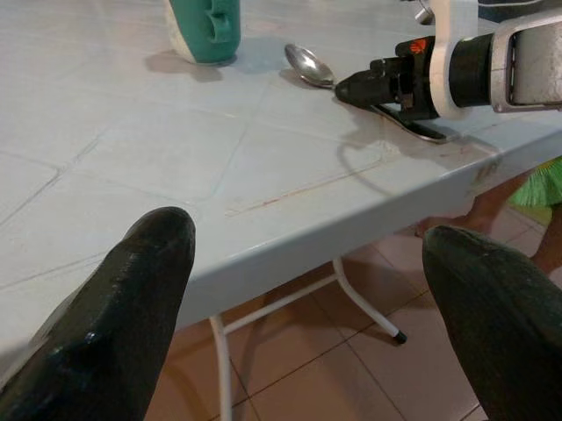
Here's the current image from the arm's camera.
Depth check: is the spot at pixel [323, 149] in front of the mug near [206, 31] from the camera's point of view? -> yes
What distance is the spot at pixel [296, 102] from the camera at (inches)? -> 12.7 inches
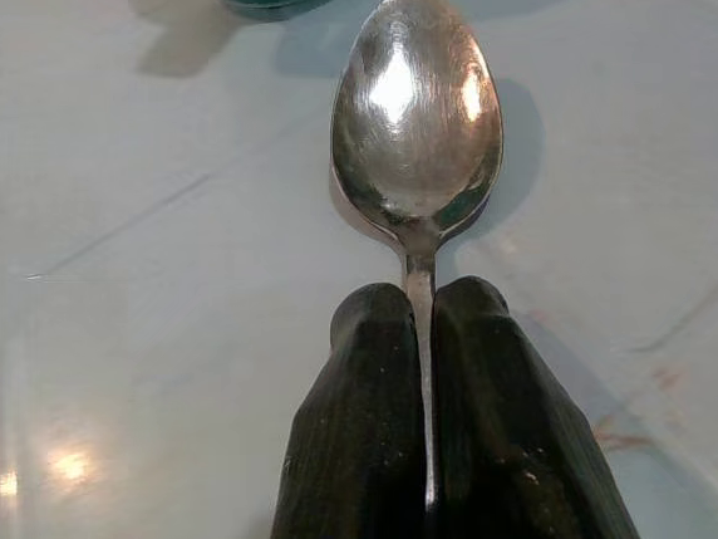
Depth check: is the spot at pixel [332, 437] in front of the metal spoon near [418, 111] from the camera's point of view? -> yes
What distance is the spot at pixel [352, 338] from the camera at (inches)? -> 3.2 inches
